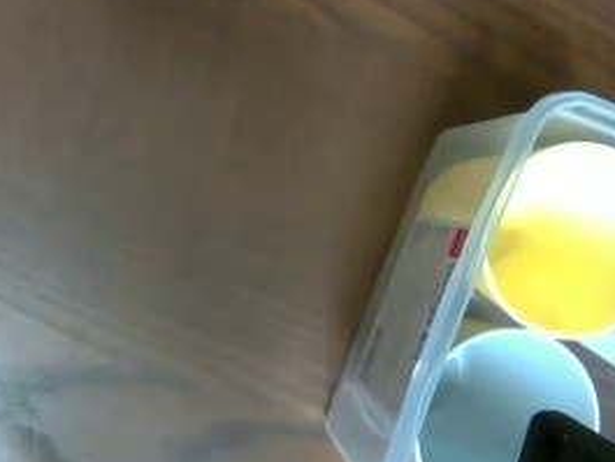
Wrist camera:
> How far off is the point at (565, 114) from whoever took this picture?
302 mm
> Is the point at (439, 344) more distant from the camera than 400 mm? True or false?
False
> Is the point at (569, 444) nearer to the camera than the point at (263, 244), or the other way round?
The point at (569, 444)
> Depth to the point at (581, 107), please.
297 mm
> So how far away from us is the point at (117, 451) in this picture?
353 mm
> What's the straight distance from the point at (565, 114) over to the point at (569, 444)?
232 mm
> Give the 3D distance separating the point at (407, 265) and the point at (581, 107).
104 mm
> So is the point at (407, 265) further from the camera than 900 mm, would you say? True or false?
False
